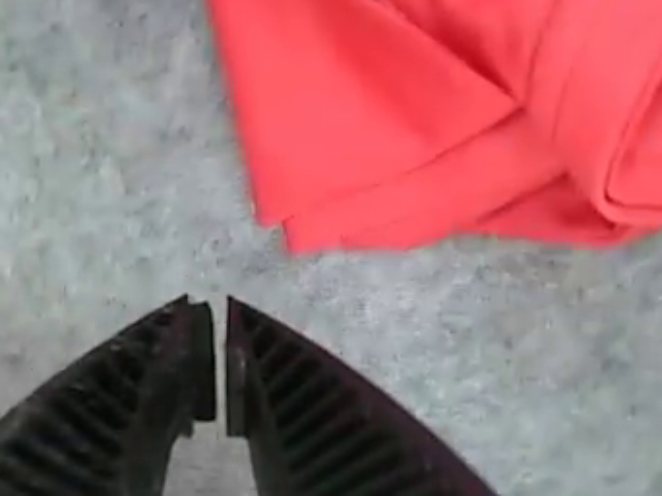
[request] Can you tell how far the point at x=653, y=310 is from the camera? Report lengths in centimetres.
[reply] about 21.3 centimetres
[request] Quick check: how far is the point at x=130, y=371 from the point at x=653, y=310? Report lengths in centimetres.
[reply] about 14.2 centimetres
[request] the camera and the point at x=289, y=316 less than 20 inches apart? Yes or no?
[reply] yes
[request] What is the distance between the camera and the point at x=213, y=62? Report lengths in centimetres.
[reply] about 18.1 centimetres
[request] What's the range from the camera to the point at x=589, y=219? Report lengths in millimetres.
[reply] about 188 millimetres
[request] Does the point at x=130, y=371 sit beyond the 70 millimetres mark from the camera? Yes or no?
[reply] yes
